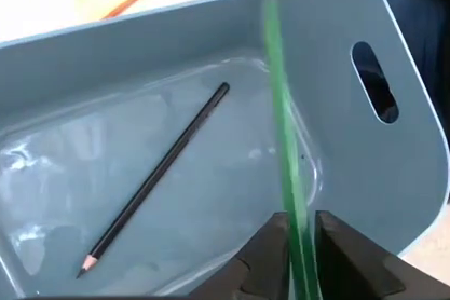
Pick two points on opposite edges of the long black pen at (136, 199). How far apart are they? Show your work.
Real span ~ 17.8 cm
Edges: (77, 277), (226, 83)
Span in pixels = sqrt((226 - 77)**2 + (277 - 83)**2) = 245 px
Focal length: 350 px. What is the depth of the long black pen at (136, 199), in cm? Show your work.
Distance from the camera = focal length * real span / span in pixels = 350 * 17.8 / 245 = 25.4 cm
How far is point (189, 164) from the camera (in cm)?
27.1
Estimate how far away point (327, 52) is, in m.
0.259
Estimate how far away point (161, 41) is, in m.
0.225
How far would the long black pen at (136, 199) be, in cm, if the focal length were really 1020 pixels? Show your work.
Distance from the camera = focal length * real span / span in pixels = 1020 * 17.8 / 245 = 74.1 cm
